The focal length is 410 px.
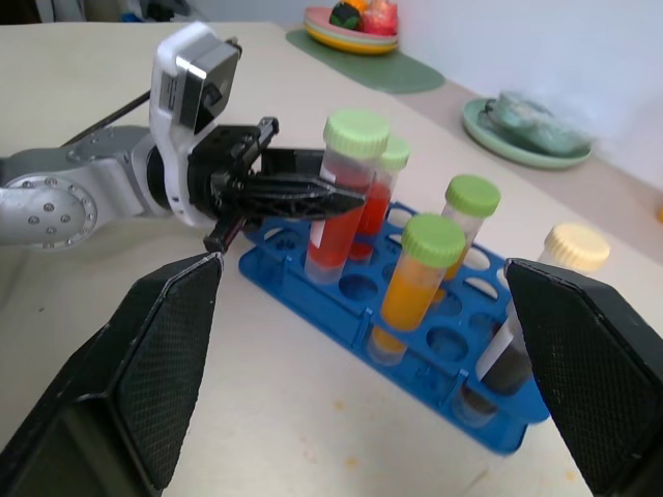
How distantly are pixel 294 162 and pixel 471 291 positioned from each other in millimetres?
175

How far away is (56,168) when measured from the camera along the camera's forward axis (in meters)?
0.246

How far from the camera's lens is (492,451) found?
267 millimetres

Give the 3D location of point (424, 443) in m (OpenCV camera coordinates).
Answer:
(0.062, 0.129, 0.264)

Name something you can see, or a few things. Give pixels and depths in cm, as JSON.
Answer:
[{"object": "upright red tube", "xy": [334, 240], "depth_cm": 26.4}]

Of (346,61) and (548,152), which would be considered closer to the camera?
(548,152)

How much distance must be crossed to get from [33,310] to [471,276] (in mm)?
325

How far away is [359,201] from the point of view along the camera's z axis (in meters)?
0.234

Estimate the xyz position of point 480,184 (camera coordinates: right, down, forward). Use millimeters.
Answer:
(104, -42, 279)

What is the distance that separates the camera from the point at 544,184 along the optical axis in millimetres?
550

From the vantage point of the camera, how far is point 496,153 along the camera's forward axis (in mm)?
590

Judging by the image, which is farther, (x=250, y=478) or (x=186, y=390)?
(x=250, y=478)

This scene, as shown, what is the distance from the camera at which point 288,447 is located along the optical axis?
0.809 feet

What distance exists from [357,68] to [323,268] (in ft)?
1.880

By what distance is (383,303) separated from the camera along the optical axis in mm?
275

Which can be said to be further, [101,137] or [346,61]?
[346,61]

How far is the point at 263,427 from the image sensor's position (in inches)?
9.98

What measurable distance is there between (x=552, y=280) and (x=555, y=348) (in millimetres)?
13
